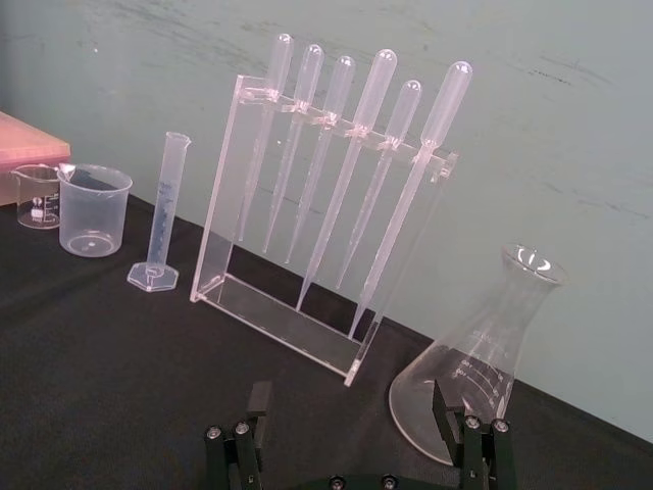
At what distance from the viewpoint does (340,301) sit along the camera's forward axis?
0.42 metres

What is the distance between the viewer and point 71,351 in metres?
0.27

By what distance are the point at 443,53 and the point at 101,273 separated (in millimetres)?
503

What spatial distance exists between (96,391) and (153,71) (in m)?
0.65

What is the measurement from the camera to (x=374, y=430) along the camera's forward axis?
289mm

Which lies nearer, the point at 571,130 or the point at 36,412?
the point at 36,412

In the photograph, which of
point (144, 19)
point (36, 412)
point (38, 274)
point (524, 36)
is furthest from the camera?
point (144, 19)

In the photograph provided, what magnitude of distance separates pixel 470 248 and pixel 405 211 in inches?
15.37

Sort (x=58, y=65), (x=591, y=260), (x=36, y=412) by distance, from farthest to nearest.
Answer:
(x=58, y=65)
(x=591, y=260)
(x=36, y=412)

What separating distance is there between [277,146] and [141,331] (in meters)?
0.46

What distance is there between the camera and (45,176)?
15.36 inches

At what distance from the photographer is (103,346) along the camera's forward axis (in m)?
0.28

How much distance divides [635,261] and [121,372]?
628 millimetres

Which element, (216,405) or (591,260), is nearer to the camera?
(216,405)

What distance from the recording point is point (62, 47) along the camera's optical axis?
2.514 ft

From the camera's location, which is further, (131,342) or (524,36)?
(524,36)

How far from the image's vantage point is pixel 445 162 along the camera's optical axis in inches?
10.30

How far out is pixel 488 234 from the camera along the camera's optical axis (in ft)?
1.99

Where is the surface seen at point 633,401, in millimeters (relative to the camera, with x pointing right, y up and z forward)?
(461, -229, 607)

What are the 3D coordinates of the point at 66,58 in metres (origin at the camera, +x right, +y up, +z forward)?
(-0.512, 0.374, 0.772)

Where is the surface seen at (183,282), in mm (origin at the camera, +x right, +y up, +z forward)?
(-135, -28, 366)

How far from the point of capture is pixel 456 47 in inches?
21.39

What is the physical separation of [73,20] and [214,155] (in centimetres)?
36.5
